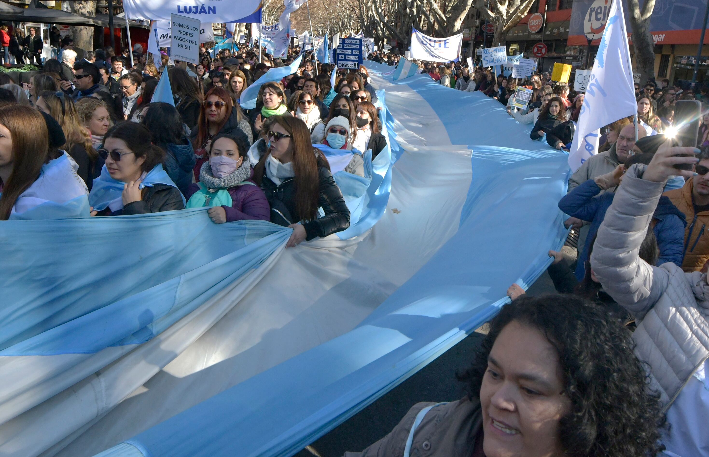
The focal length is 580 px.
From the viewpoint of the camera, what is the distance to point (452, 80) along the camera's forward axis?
24183 mm

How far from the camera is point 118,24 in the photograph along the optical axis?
25132 millimetres

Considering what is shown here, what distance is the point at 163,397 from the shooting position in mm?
2622

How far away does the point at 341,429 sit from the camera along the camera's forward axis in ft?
11.2

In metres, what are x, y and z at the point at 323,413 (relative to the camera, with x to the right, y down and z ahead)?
(-0.12, 0.70, 2.20)

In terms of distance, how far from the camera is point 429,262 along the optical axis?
4382mm

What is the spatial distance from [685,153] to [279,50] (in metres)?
15.9

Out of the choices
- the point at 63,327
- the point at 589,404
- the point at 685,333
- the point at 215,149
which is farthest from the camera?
the point at 215,149

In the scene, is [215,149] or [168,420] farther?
[215,149]

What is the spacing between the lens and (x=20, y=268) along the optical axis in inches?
95.3

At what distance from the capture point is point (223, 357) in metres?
2.88

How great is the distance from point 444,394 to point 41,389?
2.41 metres

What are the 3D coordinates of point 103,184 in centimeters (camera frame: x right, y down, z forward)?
(-159, -28, 371)

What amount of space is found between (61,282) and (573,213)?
3140 millimetres

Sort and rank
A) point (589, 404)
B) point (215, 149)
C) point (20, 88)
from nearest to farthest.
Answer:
point (589, 404)
point (215, 149)
point (20, 88)

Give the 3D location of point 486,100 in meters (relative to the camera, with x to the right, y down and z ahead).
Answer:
(3.26, -3.16, 13.99)

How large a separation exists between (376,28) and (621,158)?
56.8 metres

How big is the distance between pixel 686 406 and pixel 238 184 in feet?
9.03

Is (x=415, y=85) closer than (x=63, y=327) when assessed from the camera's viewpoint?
No

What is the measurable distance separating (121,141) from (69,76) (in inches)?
315

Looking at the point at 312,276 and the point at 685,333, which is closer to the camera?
the point at 685,333

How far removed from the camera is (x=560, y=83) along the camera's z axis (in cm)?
1353

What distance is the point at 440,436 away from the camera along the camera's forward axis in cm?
157
